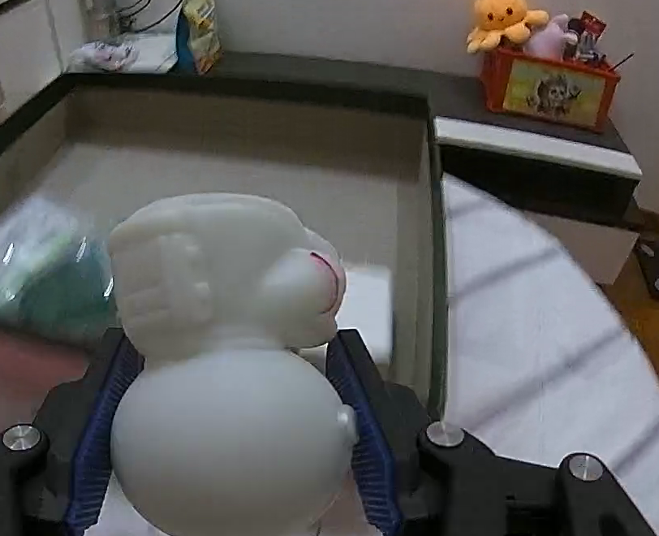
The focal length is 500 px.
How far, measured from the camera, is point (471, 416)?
0.694 ft

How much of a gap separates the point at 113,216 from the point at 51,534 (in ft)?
0.838

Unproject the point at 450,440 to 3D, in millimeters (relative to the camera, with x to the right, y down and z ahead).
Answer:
(21, 29, 80)

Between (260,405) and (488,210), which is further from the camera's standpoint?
(488,210)

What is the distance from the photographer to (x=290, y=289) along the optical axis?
10.0cm

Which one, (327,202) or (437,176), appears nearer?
(437,176)

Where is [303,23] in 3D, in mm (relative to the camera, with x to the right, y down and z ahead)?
(-51, -644, 1222)

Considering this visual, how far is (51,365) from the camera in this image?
171 mm

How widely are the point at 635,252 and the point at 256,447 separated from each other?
1.642m

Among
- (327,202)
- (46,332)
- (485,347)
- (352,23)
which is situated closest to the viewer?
(46,332)

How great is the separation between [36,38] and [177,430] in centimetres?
124.1

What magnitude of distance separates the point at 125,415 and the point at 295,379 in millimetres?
32

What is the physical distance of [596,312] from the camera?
0.257 meters

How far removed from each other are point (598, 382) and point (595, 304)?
0.177 feet

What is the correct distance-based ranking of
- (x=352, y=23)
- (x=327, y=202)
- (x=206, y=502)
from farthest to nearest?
(x=352, y=23) → (x=327, y=202) → (x=206, y=502)

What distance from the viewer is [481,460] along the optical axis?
76mm

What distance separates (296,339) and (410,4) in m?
1.265

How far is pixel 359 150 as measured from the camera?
0.336m

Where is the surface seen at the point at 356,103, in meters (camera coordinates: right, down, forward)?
(0.020, -0.108, 0.321)

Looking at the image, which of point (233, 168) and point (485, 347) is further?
point (233, 168)

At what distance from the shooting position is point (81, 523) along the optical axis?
0.065 meters

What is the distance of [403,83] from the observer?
1.184 metres

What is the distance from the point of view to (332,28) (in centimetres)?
122.2
